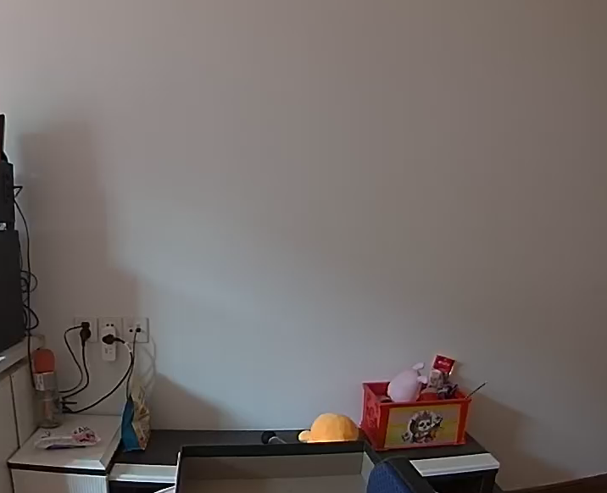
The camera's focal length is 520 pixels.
As far as I can tell, the spot at pixel [286, 299] is 1.72 meters from the camera.
Relative to the camera, the spot at pixel [487, 389] sits at a depth of 1.85 meters.
Seen from the camera, of the spot at pixel [35, 242] and the spot at pixel [545, 469] the further one is the spot at pixel [545, 469].
The range from the camera to the spot at pixel [30, 432] is 1.40 meters.
Seen from the camera, the spot at pixel [220, 218] lies at a depth of 1.69 meters.
As far as I can tell, the spot at pixel [509, 350] is 1.86 meters from the camera.
